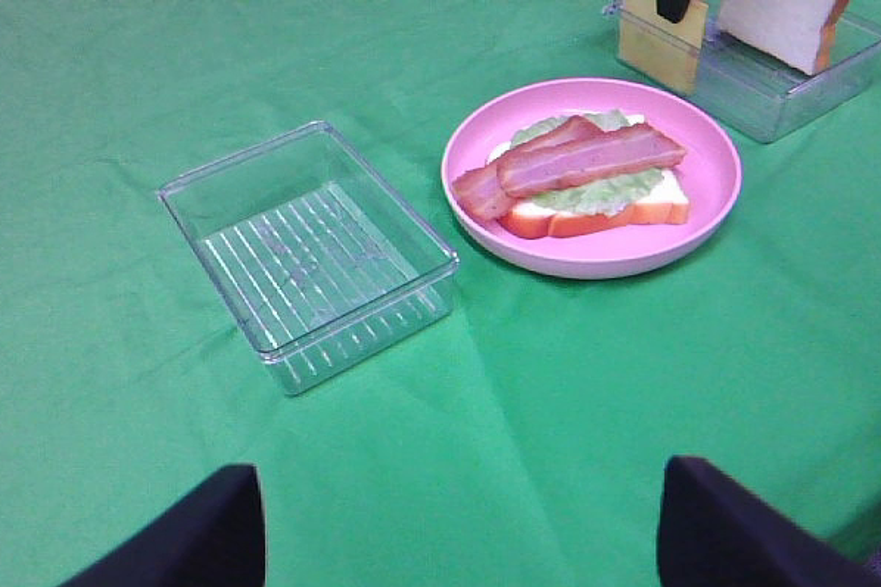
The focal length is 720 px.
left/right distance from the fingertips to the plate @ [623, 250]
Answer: right by 4.7 inches
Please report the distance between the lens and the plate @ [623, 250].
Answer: roughly 19.7 inches
